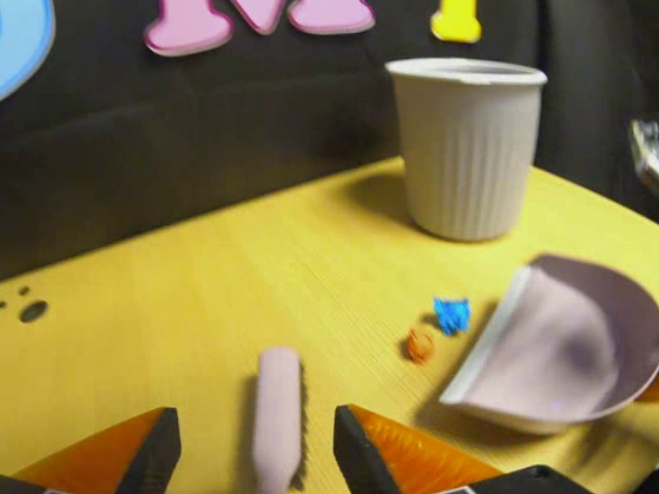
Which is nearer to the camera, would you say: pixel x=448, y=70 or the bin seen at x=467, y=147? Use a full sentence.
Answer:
Depth-wise, of pixel x=448, y=70 and the bin seen at x=467, y=147, the nearer is the bin seen at x=467, y=147.
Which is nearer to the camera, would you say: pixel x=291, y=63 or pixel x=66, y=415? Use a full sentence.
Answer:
Depth-wise, of pixel x=291, y=63 and pixel x=66, y=415, the nearer is pixel x=66, y=415.
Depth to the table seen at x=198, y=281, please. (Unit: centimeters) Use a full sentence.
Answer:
As far as I can tell, the table seen at x=198, y=281 is 50.7 cm from the camera.
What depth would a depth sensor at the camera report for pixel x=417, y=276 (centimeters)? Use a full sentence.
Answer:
From where the picture was taken, pixel x=417, y=276 is about 48.4 cm away.
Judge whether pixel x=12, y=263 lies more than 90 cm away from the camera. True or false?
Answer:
false
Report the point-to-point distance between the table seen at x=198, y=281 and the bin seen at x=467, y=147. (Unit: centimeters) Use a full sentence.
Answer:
Between the table seen at x=198, y=281 and the bin seen at x=467, y=147, the distance is 41.9 cm.
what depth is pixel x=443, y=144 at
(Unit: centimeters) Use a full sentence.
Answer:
The range from the camera to pixel x=443, y=144 is 46.0 cm.
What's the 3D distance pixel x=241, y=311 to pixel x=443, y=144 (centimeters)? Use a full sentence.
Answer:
The distance separating pixel x=241, y=311 and pixel x=443, y=144 is roughly 35.4 cm.
